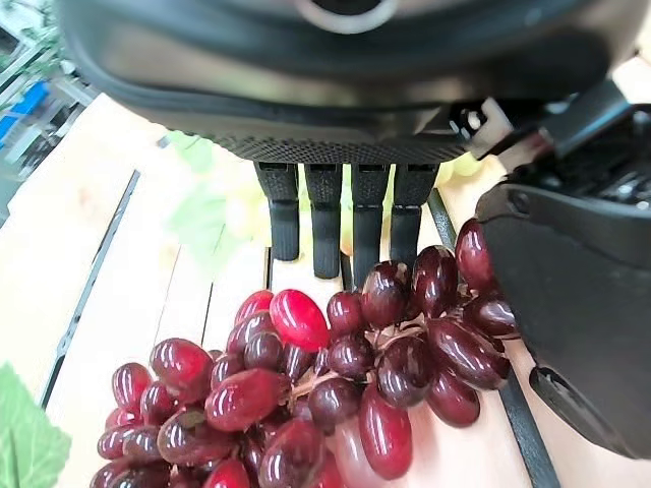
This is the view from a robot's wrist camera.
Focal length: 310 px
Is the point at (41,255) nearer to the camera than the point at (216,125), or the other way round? The point at (216,125)
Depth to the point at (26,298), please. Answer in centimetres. 22.3 centimeters
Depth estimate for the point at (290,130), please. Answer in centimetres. 5.9 centimeters
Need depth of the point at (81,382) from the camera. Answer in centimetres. 21.4 centimeters
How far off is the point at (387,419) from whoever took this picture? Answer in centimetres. 10.8 centimeters
